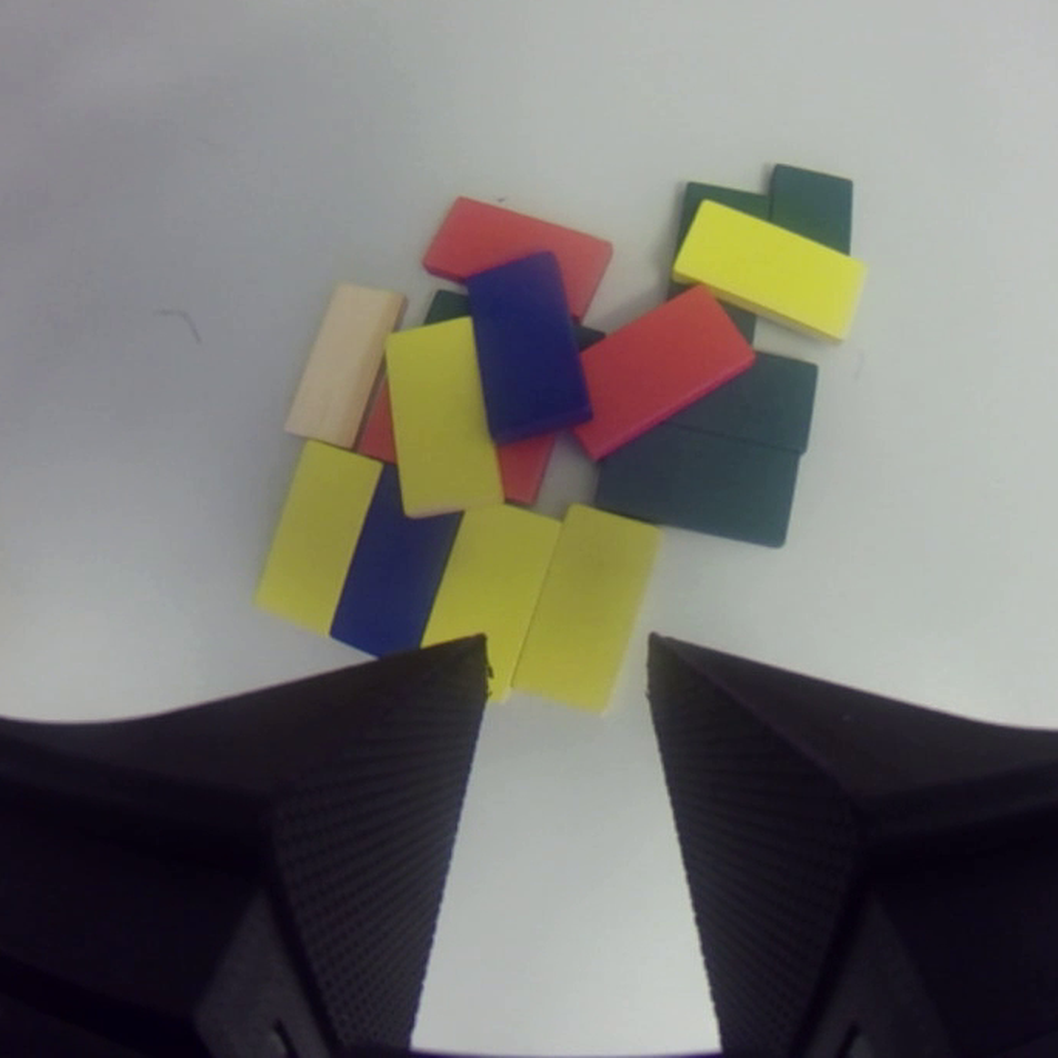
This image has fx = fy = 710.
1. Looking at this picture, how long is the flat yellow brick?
approximately 1.6 inches
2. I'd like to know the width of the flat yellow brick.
approximately 0.8 inches
